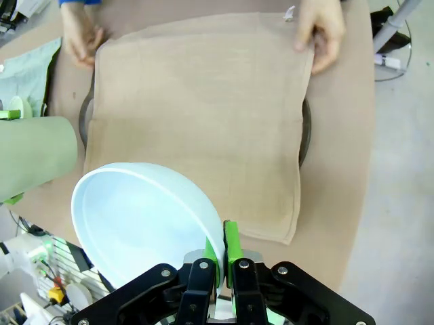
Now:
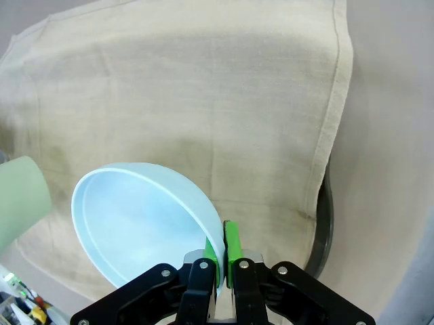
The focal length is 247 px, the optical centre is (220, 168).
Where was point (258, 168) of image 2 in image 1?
[273, 99]
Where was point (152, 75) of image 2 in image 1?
[220, 57]
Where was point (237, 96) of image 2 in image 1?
[262, 66]
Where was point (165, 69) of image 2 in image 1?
[228, 54]
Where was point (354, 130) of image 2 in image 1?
[318, 80]
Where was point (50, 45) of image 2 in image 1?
[149, 39]
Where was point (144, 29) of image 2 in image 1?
[216, 35]
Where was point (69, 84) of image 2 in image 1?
[165, 60]
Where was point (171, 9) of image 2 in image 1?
[230, 28]
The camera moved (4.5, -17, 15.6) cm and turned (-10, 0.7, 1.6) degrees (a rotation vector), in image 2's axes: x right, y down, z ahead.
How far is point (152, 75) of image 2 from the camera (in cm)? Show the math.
Match in image 1: (220, 57)
Lens distortion: too large to triangulate
Estimated depth ≈ 18.2 cm
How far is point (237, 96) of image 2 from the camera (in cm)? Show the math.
Match in image 1: (262, 66)
Lens distortion: too large to triangulate
Estimated depth ≈ 17.3 cm
